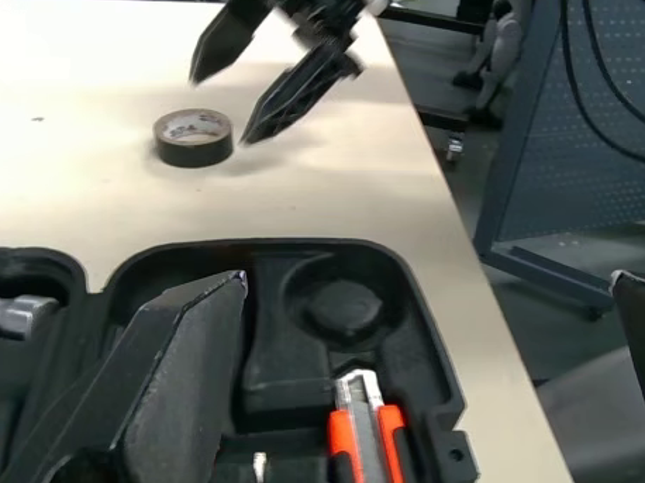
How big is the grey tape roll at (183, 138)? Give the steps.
Actual size ≈ 4.8 cm
Opposite edges: (156, 140), (231, 135)
Size in the image = √((231 − 156)² + (140 − 135)²) = 75 px
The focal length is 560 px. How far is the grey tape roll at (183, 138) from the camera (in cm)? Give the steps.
Distance from the camera = focal length × actual size ÷ size in the image = 560 × 4.8 ÷ 75 = 35.8 cm
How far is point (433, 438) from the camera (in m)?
0.20
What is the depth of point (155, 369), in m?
0.07
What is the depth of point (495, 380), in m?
0.26
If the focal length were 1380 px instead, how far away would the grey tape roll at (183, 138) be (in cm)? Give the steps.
Distance from the camera = focal length × actual size ÷ size in the image = 1380 × 4.8 ÷ 75 = 88.3 cm
